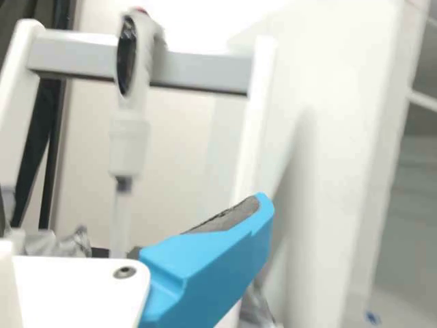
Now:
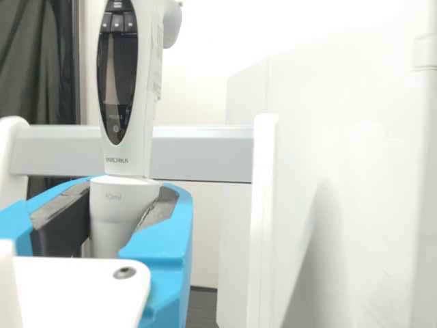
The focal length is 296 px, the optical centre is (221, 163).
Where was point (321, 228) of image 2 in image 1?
[300, 147]
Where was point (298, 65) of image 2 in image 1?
[294, 13]
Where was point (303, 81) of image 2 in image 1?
[298, 26]
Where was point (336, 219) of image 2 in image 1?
[314, 135]
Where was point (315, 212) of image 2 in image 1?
[296, 135]
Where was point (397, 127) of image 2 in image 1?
[371, 46]
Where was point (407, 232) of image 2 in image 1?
[370, 128]
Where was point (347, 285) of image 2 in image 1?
[317, 187]
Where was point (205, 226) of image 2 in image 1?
[179, 203]
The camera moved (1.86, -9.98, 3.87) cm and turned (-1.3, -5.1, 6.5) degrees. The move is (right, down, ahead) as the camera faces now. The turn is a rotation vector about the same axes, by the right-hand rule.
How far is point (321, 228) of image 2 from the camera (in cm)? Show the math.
In image 1: (300, 147)
Lens distortion: small
Corrected for the turn = (300, 147) rotated by (1.3, 5.1, -6.5) degrees = (326, 129)
Parallax in y = 129 - 228 = -99 px
Pixels from centre = 129 - 163 = -34 px
Depth = (focal length · move down - pixels from centre · move ahead) / parallax = (296 · (-9.98) - (-34) · 3.87) / (-99) = (-2954.08 - (-131.58)) / (-99) = -2822.5 / (-99) = 28.5 cm
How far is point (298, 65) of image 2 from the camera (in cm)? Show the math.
In image 1: (294, 13)
Lens distortion: small
Corrected for the turn = (294, 13) rotated by (1.3, 5.1, -6.5) degrees = (305, -8)
Parallax in y = -8 - 65 = -73 px
Pixels from centre = -8 - 163 = -171 px
Depth = (focal length · move down - pixels from centre · move ahead) / parallax = (296 · (-9.98) - (-171) · 3.87) / (-73) = (-2954.08 - (-661.77)) / (-73) = -2292.31 / (-73) = 31.4 cm
